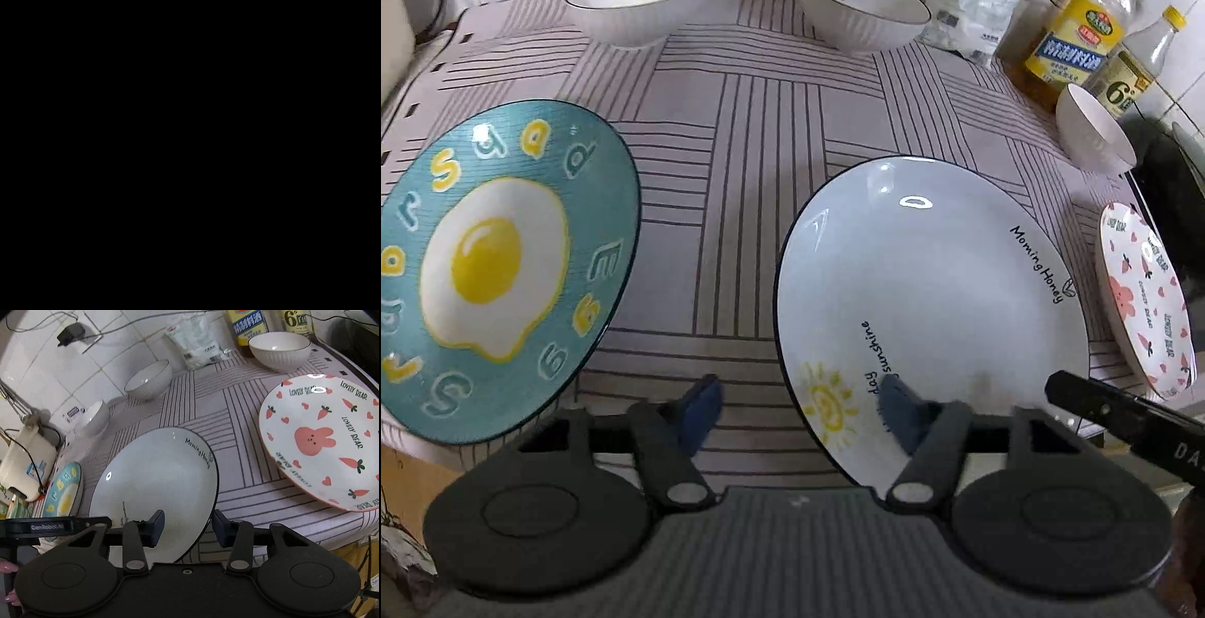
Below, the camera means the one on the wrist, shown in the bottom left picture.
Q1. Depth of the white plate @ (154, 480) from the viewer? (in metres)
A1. 0.252

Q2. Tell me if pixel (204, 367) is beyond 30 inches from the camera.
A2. No.

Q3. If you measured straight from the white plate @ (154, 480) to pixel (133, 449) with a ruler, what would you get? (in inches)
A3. 2.6

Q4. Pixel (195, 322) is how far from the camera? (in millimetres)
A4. 282

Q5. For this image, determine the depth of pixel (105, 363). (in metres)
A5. 0.386

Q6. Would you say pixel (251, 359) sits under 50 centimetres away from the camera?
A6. Yes.

